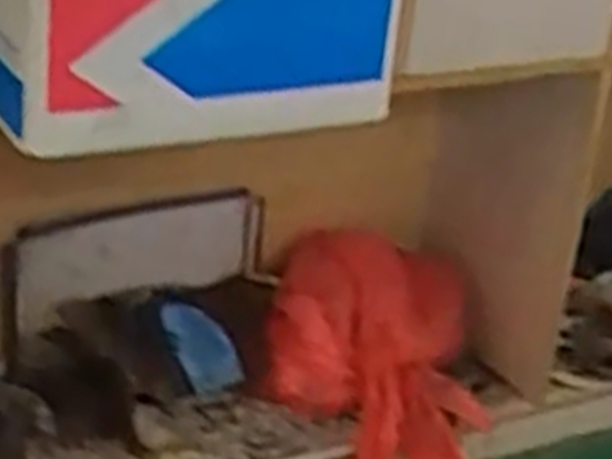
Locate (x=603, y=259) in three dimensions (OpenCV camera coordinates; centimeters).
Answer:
(52.6, 5.2, 229.1)

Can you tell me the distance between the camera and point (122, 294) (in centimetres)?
166.5

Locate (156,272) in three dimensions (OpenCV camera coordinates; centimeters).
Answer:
(-20.1, 5.7, 170.1)

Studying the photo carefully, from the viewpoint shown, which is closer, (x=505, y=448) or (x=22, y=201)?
(x=22, y=201)

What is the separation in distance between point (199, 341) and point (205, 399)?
0.271 ft

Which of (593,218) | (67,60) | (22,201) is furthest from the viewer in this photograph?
(593,218)

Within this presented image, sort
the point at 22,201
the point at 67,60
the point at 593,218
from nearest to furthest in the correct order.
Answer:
1. the point at 67,60
2. the point at 22,201
3. the point at 593,218

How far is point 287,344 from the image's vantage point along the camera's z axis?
162.6 cm

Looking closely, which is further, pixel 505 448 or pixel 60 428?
pixel 505 448

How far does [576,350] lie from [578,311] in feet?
0.387

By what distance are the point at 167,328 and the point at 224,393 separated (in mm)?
113

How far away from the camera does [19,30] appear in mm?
1075

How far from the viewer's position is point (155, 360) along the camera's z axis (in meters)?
1.618

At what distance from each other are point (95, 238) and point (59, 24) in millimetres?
600

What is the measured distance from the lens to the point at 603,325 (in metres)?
1.923

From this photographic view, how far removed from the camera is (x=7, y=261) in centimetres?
158.0

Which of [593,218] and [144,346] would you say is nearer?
[144,346]

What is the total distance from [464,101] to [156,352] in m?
0.508

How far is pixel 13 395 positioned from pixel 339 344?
43.0 cm

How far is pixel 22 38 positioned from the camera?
42.34 inches

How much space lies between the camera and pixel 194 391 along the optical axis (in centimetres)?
163.5

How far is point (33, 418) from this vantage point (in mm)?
1617

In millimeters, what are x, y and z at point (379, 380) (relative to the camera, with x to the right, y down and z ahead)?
(93, 194, 1645)
